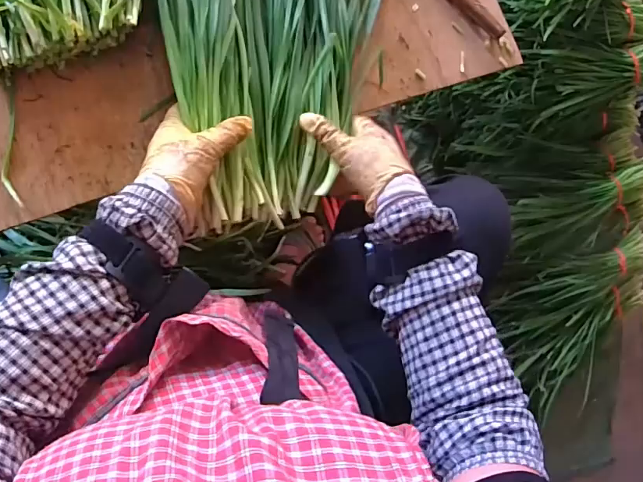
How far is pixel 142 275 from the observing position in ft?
1.122

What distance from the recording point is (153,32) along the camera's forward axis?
449 millimetres

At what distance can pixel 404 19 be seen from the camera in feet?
1.899

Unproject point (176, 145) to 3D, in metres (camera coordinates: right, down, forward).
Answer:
(-0.118, -0.078, 0.373)

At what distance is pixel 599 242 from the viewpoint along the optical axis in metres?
0.946

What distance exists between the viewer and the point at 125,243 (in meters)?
0.327

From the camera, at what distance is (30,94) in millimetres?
398

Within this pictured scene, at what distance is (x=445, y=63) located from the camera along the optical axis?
600 mm

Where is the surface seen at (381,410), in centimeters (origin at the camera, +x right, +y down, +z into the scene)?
(6.5, 16.8, 45.7)

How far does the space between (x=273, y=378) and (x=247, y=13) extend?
365mm

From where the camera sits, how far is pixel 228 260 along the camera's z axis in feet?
2.379

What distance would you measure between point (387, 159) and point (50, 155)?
324mm

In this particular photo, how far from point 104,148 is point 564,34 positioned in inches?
33.52

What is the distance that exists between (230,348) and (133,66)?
0.298m

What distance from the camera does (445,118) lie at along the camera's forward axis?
3.268ft

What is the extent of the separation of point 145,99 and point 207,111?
84 millimetres

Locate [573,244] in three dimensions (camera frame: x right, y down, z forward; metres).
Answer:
(0.548, 0.024, 0.930)
